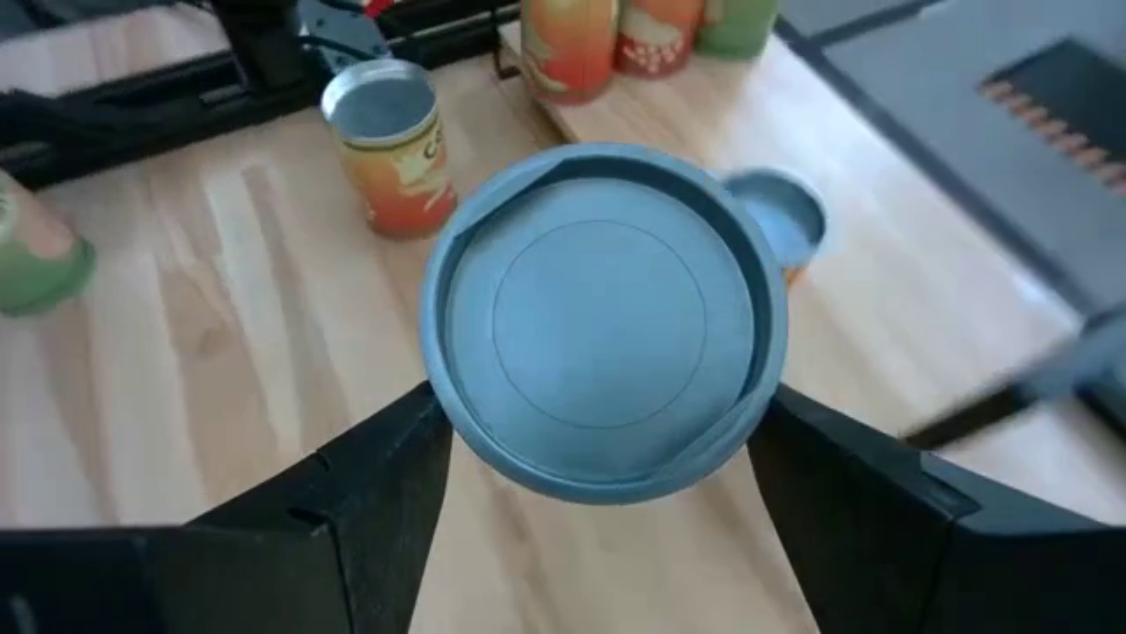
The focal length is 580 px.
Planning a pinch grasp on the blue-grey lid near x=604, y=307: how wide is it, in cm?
Somewhere near 6.3cm.
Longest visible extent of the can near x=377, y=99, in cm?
11.2cm.
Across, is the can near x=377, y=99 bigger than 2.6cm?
yes
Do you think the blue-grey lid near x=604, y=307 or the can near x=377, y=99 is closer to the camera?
the blue-grey lid
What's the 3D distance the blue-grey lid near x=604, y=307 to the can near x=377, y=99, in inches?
Roughly 11.3in.
